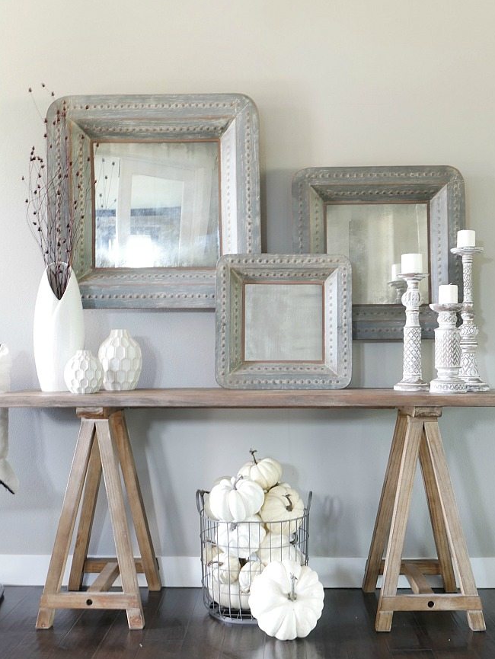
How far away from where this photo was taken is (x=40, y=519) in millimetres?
2189

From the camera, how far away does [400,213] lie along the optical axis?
2.11m

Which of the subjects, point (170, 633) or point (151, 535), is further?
point (151, 535)

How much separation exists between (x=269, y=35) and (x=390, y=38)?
1.30 ft

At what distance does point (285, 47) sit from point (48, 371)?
1297mm

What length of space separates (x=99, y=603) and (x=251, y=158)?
1398mm

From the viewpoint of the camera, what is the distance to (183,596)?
6.76ft

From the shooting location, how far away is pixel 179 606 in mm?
1981

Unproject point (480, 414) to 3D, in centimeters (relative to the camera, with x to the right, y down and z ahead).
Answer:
(77, 28, 213)

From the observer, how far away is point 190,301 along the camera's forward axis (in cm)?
210

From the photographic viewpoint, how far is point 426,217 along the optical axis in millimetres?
2108

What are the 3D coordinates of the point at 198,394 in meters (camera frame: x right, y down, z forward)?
(-0.14, 0.18, 1.83)

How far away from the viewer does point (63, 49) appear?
2.20 meters

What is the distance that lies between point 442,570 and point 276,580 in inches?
23.8

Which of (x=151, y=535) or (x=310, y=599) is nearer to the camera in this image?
(x=310, y=599)

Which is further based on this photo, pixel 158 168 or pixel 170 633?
pixel 158 168

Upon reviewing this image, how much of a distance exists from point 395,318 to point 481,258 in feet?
1.15

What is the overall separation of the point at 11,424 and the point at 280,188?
3.93ft

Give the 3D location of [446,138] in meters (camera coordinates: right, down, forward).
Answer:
(0.66, -0.63, 2.13)

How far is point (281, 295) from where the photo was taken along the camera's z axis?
6.71ft

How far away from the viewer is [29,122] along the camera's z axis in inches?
86.3
